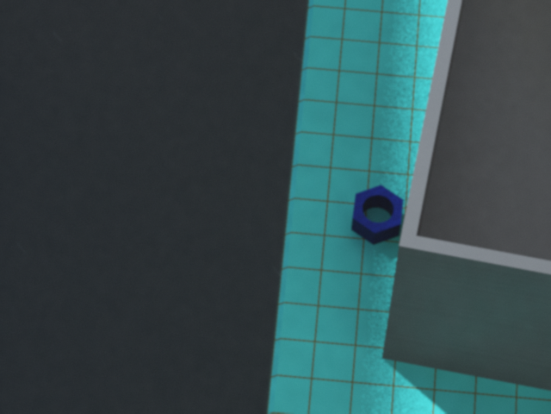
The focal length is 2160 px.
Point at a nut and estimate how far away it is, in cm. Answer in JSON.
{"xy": [381, 202], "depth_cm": 71.8}
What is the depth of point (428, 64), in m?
0.751
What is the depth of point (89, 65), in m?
1.724
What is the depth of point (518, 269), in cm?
62.7
